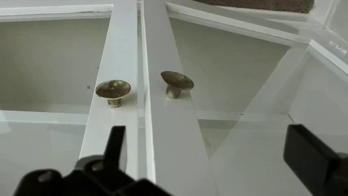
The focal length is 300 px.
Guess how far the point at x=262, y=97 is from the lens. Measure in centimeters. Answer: About 94.9 cm.
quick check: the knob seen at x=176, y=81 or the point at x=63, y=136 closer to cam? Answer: The knob seen at x=176, y=81.
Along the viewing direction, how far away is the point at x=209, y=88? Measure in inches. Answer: About 36.1 in.
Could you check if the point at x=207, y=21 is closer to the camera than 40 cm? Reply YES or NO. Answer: NO.
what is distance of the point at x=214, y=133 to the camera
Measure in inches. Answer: About 20.4 in.
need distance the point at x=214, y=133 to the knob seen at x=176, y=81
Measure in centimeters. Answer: About 21.3 cm.
